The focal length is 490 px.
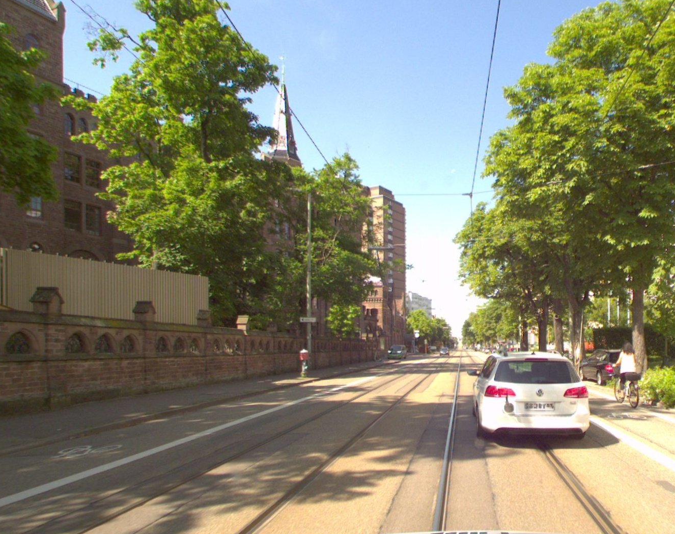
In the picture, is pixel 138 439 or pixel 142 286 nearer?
pixel 138 439

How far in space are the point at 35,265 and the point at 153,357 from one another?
5.19m

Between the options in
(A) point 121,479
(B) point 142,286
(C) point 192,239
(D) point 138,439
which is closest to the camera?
(A) point 121,479

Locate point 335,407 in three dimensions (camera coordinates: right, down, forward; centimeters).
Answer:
(1, 351, 1264)

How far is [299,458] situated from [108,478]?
2170 mm

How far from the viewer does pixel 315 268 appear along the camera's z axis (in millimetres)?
38171

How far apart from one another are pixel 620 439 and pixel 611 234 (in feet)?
31.8

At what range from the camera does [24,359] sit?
12927 millimetres

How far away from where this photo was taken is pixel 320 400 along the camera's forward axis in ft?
46.9

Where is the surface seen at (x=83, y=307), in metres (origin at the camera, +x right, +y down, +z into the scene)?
(-8.51, 1.58, 20.18)

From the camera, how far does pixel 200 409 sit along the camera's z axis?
45.3ft

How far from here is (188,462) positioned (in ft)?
23.2

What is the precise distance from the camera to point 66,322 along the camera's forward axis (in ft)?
46.6

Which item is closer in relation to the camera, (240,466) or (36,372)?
(240,466)

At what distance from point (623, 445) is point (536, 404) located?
169cm

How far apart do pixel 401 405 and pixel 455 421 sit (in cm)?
306

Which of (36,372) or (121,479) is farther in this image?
(36,372)

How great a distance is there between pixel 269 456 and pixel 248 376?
16.8 m

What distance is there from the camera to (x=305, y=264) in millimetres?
37901

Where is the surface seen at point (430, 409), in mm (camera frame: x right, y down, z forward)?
(2190, 3288, 11219)

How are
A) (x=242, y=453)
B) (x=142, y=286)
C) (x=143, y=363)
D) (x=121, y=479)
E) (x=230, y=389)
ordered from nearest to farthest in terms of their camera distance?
(x=121, y=479) < (x=242, y=453) < (x=143, y=363) < (x=230, y=389) < (x=142, y=286)

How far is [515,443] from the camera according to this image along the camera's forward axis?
6680mm

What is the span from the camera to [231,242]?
26872mm
